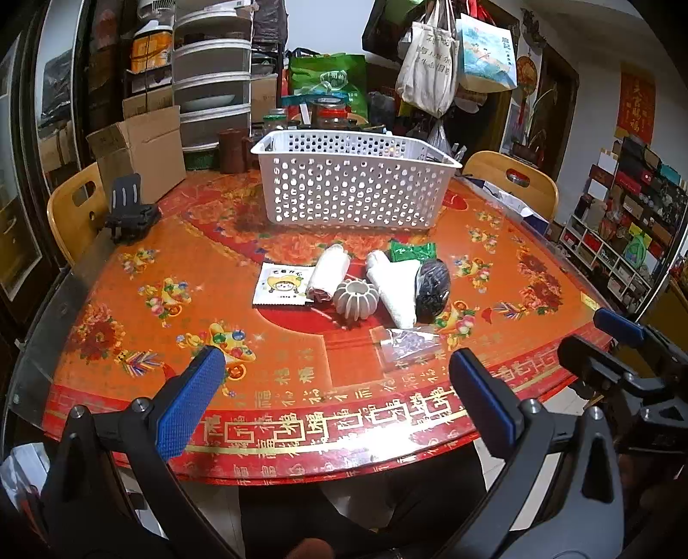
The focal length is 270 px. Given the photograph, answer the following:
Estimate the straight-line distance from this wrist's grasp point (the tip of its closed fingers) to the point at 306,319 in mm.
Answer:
141

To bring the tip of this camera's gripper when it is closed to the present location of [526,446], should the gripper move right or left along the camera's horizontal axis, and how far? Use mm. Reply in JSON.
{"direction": "right", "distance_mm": 52}

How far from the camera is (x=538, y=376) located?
0.691ft

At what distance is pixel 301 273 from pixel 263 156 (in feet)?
0.537

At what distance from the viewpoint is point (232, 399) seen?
18.9 centimetres

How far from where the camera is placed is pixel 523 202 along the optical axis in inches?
28.38

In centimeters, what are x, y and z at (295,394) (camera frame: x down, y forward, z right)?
(10.3, 20.1, -3.5)

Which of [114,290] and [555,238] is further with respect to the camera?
[555,238]

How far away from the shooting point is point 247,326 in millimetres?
252

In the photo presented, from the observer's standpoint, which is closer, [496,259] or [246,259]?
[246,259]

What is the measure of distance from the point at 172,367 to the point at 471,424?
10.89 inches

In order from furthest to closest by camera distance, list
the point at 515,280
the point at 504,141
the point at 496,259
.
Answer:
the point at 504,141, the point at 496,259, the point at 515,280

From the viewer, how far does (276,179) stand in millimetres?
344

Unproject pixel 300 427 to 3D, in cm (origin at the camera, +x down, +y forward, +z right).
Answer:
(12.2, 17.9, -2.9)

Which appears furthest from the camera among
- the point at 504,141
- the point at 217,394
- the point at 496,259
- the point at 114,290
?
the point at 504,141

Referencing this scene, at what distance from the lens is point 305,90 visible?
39.38 inches

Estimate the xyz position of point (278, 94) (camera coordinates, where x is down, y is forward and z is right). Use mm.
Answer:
(-787, 969, -264)

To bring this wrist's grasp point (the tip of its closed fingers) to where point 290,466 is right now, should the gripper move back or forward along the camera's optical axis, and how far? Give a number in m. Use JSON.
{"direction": "forward", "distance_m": 0.021}

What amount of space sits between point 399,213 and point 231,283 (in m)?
0.258

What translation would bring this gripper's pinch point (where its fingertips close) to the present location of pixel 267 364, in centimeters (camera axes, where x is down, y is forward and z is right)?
(4.9, 9.0, -6.2)

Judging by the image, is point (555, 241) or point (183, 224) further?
point (555, 241)

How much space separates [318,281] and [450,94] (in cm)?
100.6

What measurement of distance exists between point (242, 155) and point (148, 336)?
51.9 cm

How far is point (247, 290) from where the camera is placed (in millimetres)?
291

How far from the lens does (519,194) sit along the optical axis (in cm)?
74.5

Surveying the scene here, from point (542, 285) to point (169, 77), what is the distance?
1.515 m

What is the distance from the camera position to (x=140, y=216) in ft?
1.110
